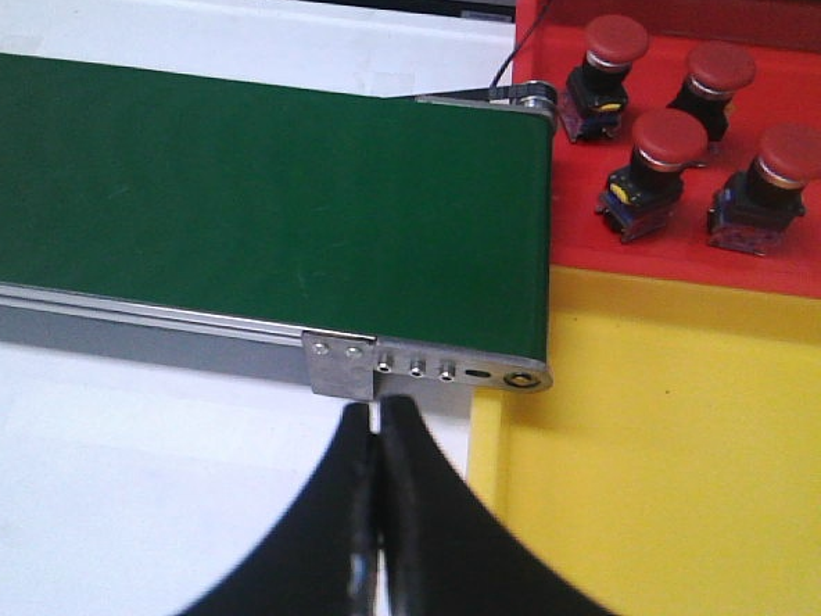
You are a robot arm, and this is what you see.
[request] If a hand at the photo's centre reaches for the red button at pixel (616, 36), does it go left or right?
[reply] right
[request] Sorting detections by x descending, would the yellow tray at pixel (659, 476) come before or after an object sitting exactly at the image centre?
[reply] before
